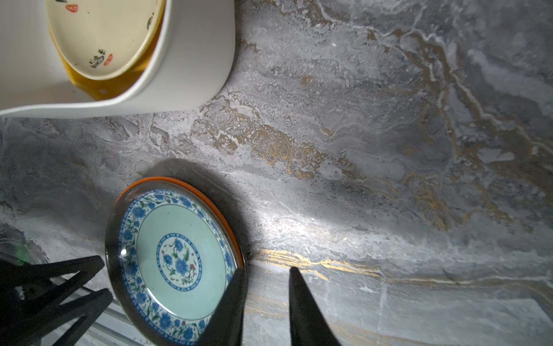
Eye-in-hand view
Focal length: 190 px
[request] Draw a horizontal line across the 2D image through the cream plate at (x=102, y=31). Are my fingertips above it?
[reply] no
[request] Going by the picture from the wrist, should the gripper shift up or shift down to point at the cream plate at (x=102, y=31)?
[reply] up
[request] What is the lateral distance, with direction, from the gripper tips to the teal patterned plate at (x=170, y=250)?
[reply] left: 9.6 cm
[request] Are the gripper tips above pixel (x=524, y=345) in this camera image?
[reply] yes
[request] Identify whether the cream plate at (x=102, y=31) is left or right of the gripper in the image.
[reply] left
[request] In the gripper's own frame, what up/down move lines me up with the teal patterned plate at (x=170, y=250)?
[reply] down: 7.1 cm
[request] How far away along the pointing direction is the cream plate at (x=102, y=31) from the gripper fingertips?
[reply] 16.3 cm
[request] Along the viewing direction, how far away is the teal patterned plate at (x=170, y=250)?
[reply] 19.7 cm
